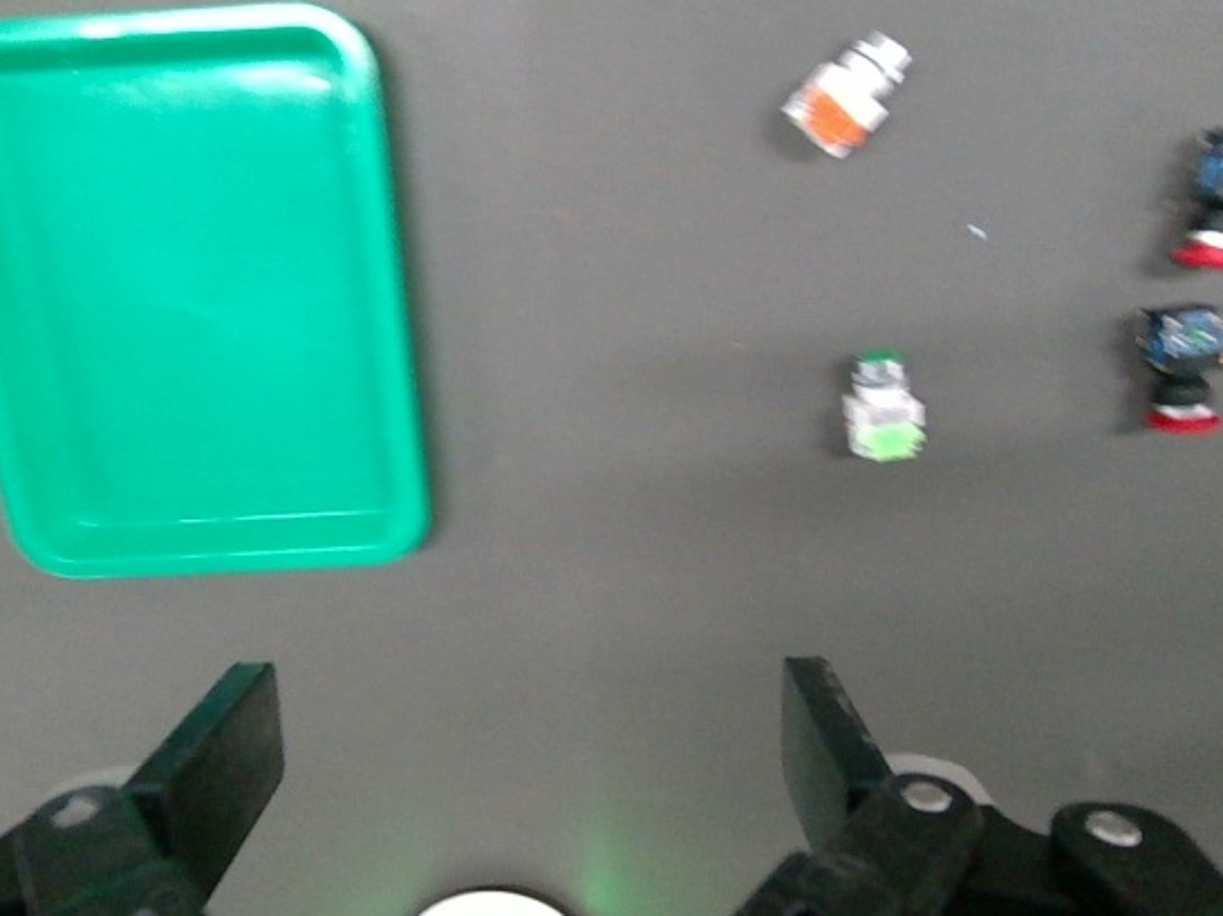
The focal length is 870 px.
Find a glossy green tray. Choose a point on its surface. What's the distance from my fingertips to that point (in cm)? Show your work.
Where the fingertips would meet: pixel (534, 718), depth: about 16.4 cm
Glossy green tray: pixel (157, 200), depth: about 51.3 cm
Forward = object depth - fingertip depth = 51.3 - 16.4 = 34.9 cm
Right of the fingertips: about -24.6 cm
Down from the fingertips: about -17.5 cm
Straight-line distance = sqrt(forward^2 + right^2 + down^2) = sqrt(34.9^2 + (-24.6)^2 + (-17.5)^2) = 46.1 cm
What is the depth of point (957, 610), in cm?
59.3
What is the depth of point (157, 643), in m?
0.601
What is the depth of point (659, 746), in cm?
62.5
